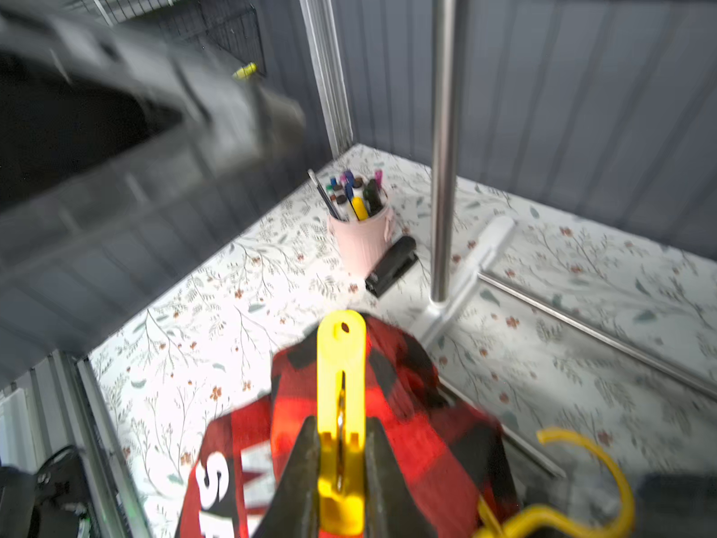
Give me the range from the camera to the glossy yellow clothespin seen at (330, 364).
0.086 meters

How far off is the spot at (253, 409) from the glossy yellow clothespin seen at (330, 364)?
0.193 meters

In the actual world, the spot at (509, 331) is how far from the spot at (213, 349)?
0.440 meters

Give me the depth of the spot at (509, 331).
0.413 meters

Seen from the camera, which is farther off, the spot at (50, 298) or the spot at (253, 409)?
the spot at (50, 298)

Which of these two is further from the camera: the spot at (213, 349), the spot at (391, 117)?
the spot at (391, 117)

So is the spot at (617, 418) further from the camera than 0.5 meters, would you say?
no

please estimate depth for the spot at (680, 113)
0.369 meters

